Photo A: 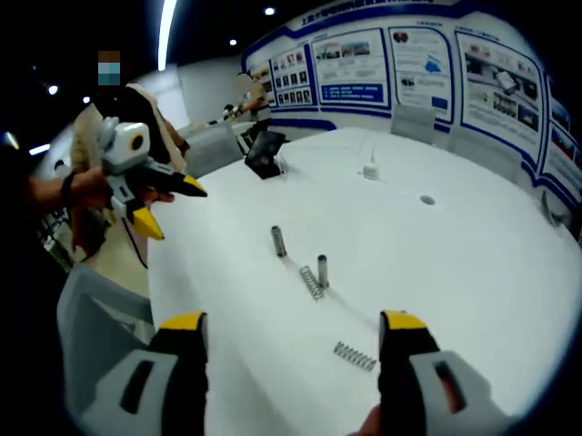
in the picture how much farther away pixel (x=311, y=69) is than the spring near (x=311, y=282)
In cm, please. 186.7 cm
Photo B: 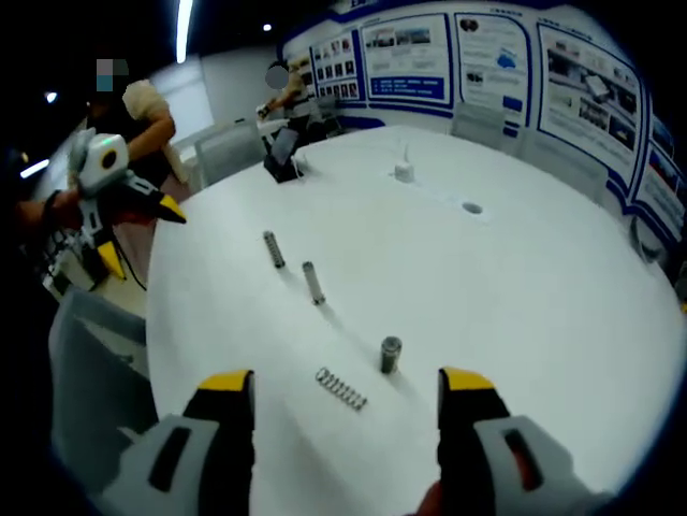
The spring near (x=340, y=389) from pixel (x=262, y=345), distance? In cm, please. 10.0 cm
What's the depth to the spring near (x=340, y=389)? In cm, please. 18.6 cm
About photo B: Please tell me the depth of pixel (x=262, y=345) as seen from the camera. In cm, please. 22.6 cm
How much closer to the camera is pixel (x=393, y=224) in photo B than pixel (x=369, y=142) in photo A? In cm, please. 40.9 cm
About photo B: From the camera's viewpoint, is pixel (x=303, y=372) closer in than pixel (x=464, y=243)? yes
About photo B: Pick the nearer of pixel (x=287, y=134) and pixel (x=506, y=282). pixel (x=506, y=282)
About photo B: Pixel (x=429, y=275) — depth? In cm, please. 27.2 cm
